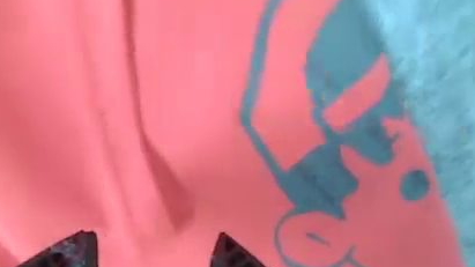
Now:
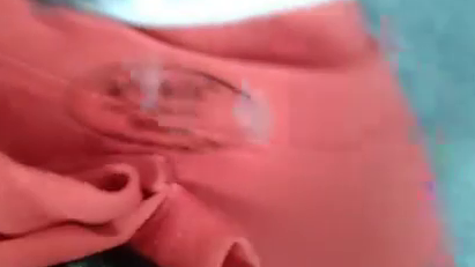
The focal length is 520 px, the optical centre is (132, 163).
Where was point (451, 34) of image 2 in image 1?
out of view
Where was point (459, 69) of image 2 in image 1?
out of view
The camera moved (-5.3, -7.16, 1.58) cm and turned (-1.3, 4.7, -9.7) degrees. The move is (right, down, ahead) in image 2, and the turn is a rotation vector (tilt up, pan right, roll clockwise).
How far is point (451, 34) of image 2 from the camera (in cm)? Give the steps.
Match in image 1: out of view, so can't triangulate
Depth ≈ 10.0 cm
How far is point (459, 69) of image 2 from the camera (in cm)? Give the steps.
Match in image 1: out of view, so can't triangulate
Depth ≈ 10.3 cm
